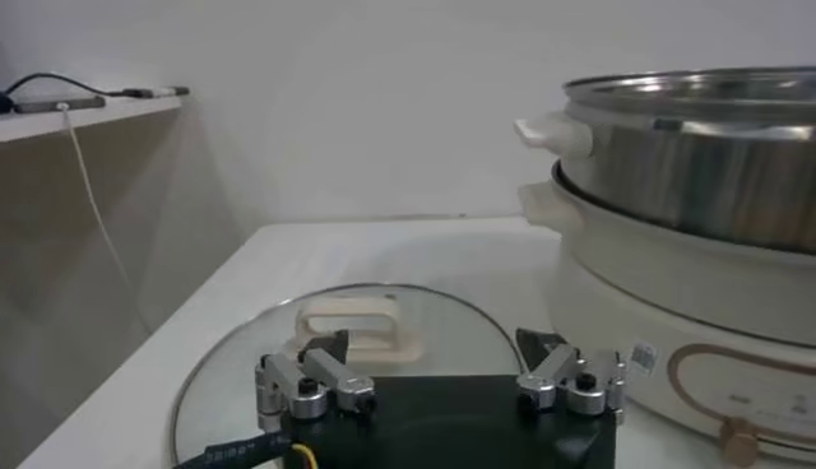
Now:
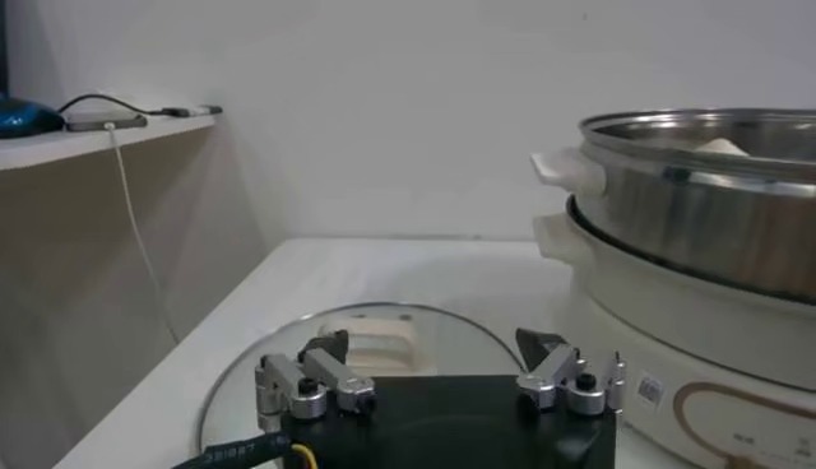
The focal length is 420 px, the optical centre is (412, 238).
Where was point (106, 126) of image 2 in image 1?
[59, 107]
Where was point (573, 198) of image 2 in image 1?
[558, 165]
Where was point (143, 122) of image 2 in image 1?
[100, 103]
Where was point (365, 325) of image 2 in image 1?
[346, 306]
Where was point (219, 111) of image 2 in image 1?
[186, 92]
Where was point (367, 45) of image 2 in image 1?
[339, 17]
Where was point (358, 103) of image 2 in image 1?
[333, 80]
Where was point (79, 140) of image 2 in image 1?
[29, 122]
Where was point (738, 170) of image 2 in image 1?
[731, 116]
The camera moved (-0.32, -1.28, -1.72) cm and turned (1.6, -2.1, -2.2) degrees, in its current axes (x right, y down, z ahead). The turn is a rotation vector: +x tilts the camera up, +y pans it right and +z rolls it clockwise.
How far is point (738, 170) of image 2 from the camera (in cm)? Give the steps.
Match in image 1: (731, 116)
Lens distortion: small
Corrected for the turn = (731, 116) rotated by (-1.6, 2.1, 2.2) degrees = (758, 138)
Parallax in y = 138 − 170 = -32 px
Pixels from centre = 138 − 238 = -100 px
Depth = (focal length × move down − pixels from centre × move ahead) ÷ parallax = (420 × (-1.28) − (-100) × (-1.72)) ÷ (-32) = (-537.6 − 172) ÷ (-32) = -709.6 ÷ (-32) = 22.2 cm
